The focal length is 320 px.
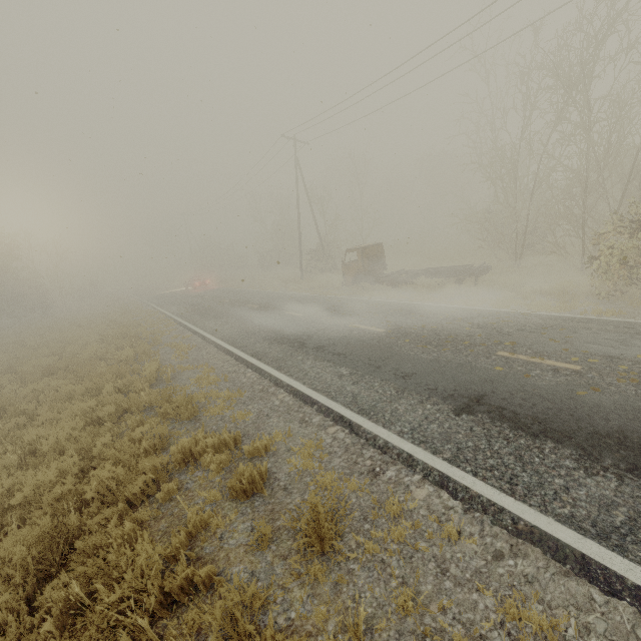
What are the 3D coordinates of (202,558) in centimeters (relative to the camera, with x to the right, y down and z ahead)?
(-138, 279, 376)

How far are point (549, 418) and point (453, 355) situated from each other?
2748 millimetres

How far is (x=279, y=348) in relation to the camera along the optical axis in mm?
10305

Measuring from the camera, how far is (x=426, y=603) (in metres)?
2.93

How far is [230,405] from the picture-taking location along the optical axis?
740 cm

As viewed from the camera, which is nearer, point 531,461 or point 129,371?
point 531,461

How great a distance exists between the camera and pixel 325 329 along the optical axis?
1135 centimetres

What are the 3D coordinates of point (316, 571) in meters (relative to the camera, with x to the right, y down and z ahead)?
(-0.04, 2.60, 3.32)

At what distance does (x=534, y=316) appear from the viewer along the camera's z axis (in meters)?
9.18

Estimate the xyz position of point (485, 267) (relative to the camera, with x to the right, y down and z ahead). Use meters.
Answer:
(8.31, -2.65, 16.17)

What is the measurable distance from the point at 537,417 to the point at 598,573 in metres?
2.26

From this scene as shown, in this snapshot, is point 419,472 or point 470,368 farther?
point 470,368

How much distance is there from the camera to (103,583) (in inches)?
143

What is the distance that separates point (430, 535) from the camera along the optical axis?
3.50 metres

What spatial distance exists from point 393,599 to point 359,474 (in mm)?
1680

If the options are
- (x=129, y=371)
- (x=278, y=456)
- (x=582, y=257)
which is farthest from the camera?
(x=582, y=257)

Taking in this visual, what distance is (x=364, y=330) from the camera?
34.2 feet

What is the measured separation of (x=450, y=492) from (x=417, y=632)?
5.18ft

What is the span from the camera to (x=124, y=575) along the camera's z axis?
3.12m

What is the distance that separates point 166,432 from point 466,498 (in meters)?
5.19

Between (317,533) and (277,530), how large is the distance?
2.26 feet

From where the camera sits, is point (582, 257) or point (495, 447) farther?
point (582, 257)

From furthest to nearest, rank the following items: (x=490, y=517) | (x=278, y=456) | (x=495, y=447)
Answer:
(x=278, y=456) → (x=495, y=447) → (x=490, y=517)
